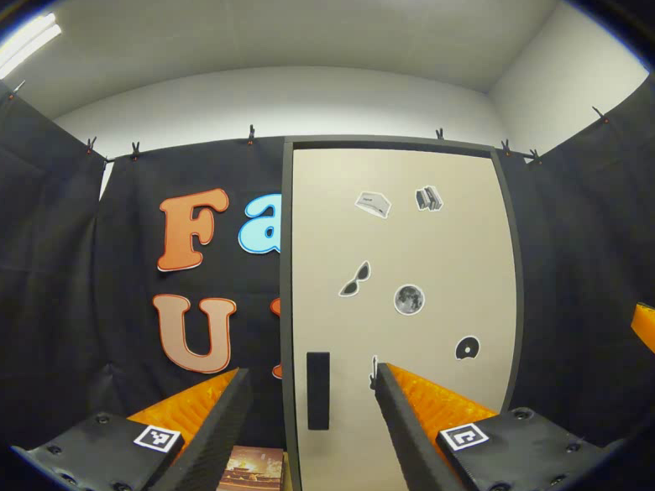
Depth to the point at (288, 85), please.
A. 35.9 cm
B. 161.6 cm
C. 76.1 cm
B. 161.6 cm
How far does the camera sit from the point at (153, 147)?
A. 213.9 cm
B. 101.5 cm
B. 101.5 cm
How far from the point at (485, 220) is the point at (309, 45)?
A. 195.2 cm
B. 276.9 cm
A. 195.2 cm
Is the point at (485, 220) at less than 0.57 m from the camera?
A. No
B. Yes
B. Yes
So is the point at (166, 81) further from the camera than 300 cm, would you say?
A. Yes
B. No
B. No
